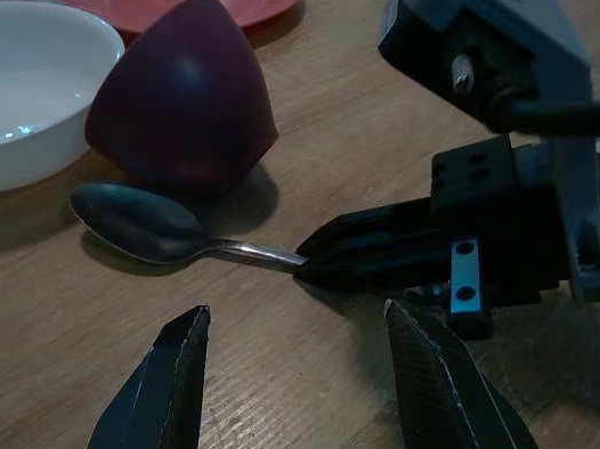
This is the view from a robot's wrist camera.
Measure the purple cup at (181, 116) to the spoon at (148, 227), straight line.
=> 2.1 inches
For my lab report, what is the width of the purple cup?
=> 3.4 inches
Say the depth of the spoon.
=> 8.9 inches
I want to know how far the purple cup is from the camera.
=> 8.3 inches
